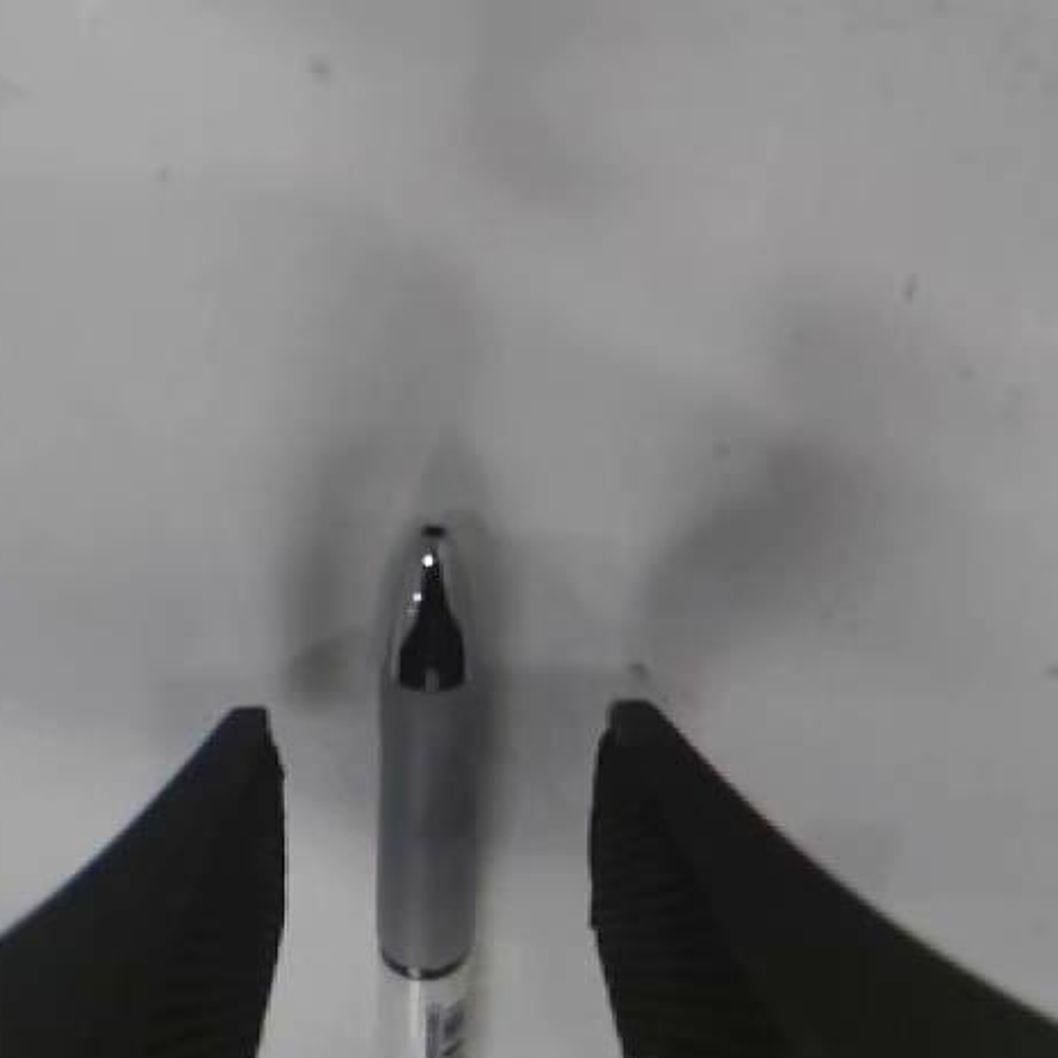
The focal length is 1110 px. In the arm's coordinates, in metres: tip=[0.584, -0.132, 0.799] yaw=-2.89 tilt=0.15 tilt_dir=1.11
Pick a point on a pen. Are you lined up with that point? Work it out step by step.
Pen: at (428, 777)
Spot straight below the gripper: (433, 738)
Error right in the picture ~ 0.000 m
Error up in the picture ~ -0.003 m
Picture right, in the arm's axes = (cos(yaw), sin(yaw)) = (cos(-2.89), sin(-2.89)) = (-0.969, -0.249)
Picture up, in the arm's axes = (-sin(yaw), cos(yaw)) = (0.249, -0.969)
Move = error right * picture right + error up * picture up = 0.000 * (-0.969, -0.249) + (-0.003) * (0.249, -0.969) = (-0.001, 0.003) m
Target = tip + move = (0.584, -0.132) + (-0.001, 0.003) = (0.583, -0.129) m
Distance to move = sqrt((-0.001)**2 + 0.003**2) = 0.003 m
Lined up (within 0.02 m)? 0.003 < 0.02, so yes
